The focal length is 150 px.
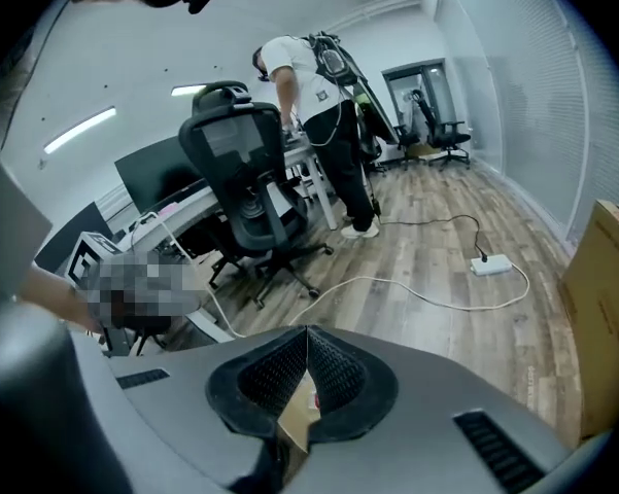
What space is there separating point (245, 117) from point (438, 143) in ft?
7.674

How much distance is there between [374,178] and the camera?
2.264 meters

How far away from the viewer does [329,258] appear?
3.690 feet

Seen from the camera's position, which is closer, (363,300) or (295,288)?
(363,300)

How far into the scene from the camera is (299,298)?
92.4 centimetres

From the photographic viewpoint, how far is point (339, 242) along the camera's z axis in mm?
1239

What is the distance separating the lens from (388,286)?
0.736 m

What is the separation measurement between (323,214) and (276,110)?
51.16 inches

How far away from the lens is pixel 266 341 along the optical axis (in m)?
0.079

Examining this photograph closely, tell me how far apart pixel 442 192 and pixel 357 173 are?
3.279 ft

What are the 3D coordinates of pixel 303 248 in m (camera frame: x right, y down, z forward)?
(-0.045, 0.011, 1.118)

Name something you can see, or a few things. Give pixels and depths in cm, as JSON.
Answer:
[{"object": "black office chair", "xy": [247, 180], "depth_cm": 65.5}]

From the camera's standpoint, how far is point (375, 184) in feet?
6.604

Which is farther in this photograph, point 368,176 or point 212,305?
point 368,176

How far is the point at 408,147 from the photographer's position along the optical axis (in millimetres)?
2121

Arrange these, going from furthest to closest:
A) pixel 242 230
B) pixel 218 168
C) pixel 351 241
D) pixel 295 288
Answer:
pixel 351 241
pixel 295 288
pixel 242 230
pixel 218 168

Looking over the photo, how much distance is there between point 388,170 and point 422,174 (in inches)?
30.10

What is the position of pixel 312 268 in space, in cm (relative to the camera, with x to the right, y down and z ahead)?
(2.2, 15.3, 111.6)
